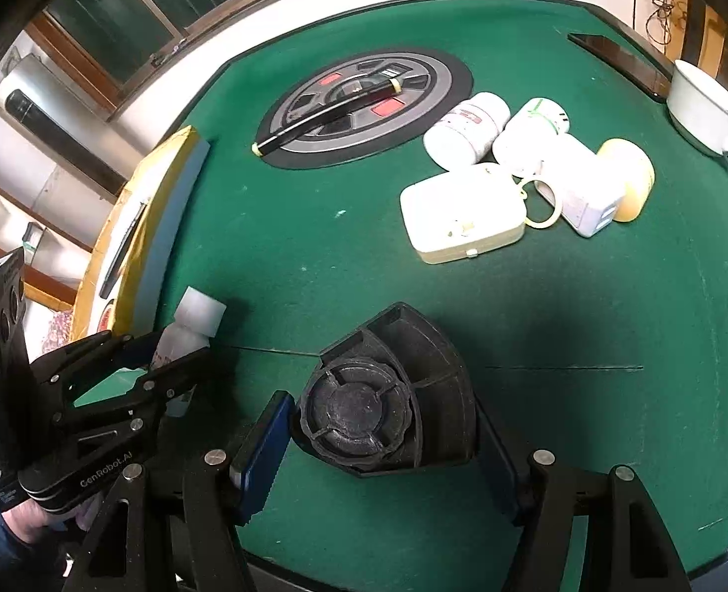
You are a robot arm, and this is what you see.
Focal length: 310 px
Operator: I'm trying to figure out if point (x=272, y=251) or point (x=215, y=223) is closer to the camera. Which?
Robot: point (x=272, y=251)
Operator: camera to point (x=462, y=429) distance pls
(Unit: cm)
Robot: around 9.1 cm
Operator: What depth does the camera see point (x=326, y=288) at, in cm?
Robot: around 18.0 cm
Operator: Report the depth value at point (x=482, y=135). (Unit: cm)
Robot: around 15.0 cm
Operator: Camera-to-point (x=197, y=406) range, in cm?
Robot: around 18.4 cm
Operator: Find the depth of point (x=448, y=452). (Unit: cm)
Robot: around 9.0 cm
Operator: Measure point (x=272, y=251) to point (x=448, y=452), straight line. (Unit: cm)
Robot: around 17.1 cm
